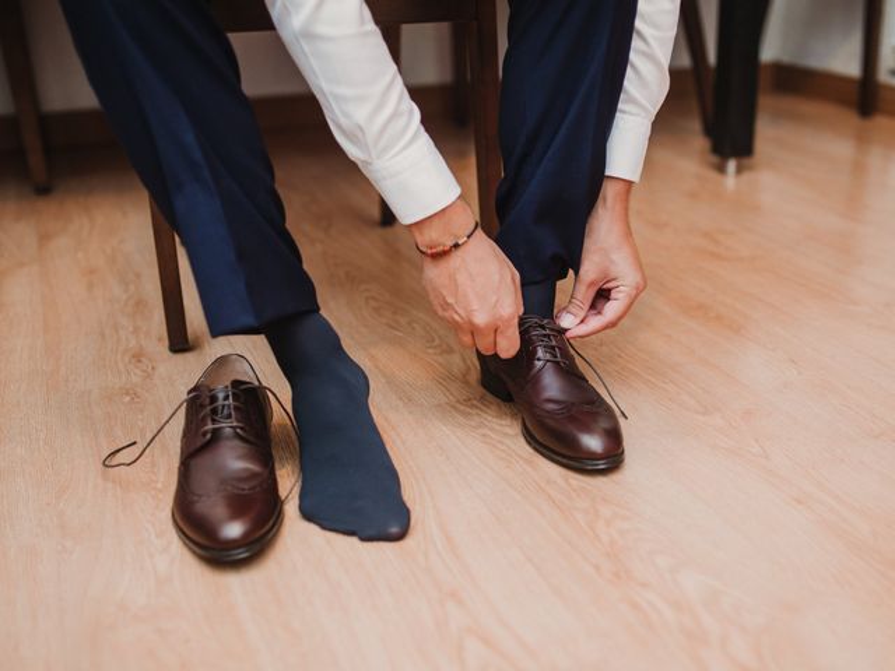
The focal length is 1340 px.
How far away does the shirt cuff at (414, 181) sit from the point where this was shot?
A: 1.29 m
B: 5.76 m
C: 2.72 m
A
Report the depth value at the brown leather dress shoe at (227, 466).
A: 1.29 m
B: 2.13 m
A
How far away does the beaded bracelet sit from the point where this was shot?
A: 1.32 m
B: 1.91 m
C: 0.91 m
A
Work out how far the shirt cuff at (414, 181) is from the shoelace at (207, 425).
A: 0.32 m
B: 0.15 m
A
